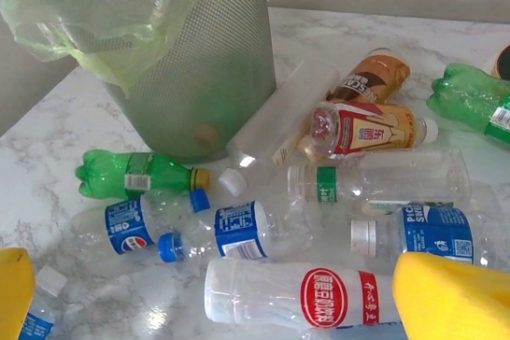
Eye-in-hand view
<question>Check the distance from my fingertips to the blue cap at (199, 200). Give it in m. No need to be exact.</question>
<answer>roughly 0.32m</answer>
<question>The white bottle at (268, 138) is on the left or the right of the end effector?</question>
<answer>Should be right.</answer>
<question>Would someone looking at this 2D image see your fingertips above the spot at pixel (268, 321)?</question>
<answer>Yes.</answer>
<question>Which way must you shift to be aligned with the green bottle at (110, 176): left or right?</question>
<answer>Left.</answer>
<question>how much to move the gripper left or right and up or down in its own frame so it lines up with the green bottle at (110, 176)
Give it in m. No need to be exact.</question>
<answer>The gripper should go 0.12m to the left and 0.17m down.</answer>
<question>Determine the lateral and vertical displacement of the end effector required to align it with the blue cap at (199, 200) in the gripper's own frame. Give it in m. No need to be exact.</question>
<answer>The in-plane displacement from the gripper axis to the blue cap at (199, 200) amounts to 0.02m to the left and 0.17m down.</answer>
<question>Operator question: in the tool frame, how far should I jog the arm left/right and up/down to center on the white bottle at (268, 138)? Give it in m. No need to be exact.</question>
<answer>To line the gripper up with the white bottle at (268, 138) in its own frame, it should move 0.06m to the right and 0.12m down.</answer>
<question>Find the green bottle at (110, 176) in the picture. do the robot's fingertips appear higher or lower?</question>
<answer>In the picture, the robot's fingertips appear lower than the green bottle at (110, 176).</answer>
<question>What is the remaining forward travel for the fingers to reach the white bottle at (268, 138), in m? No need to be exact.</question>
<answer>The white bottle at (268, 138) is 0.31m ahead.</answer>
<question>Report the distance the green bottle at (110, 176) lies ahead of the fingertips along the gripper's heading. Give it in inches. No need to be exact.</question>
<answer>Something like 12in.</answer>
